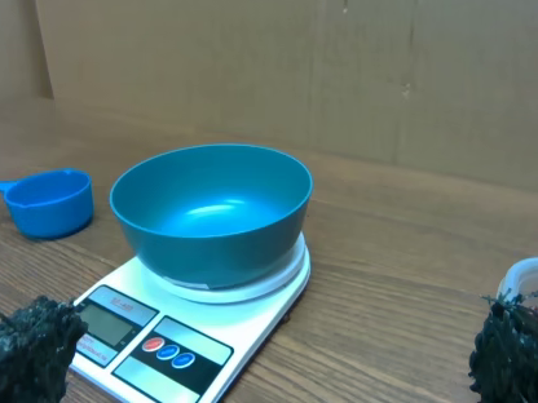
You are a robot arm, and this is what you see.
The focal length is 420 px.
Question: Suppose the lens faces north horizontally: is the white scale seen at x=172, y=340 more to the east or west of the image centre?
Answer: west

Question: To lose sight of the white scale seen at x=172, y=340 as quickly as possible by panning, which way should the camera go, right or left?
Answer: right

